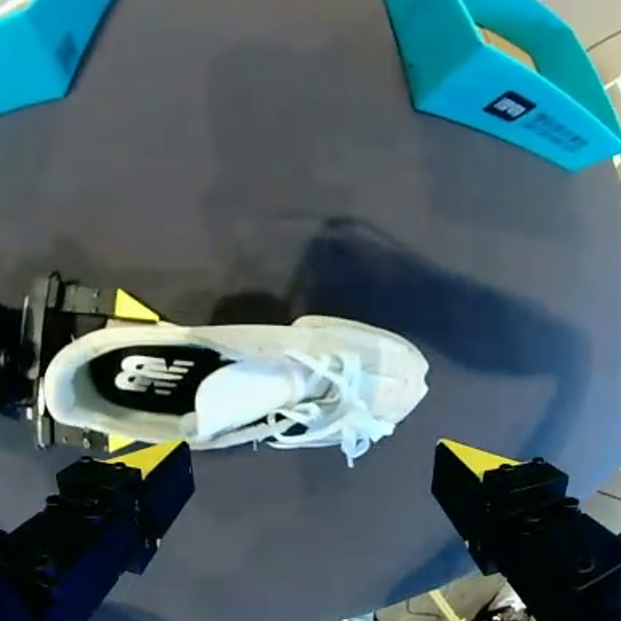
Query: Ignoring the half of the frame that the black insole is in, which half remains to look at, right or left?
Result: Right.
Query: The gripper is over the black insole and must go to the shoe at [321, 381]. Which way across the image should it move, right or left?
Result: Right.
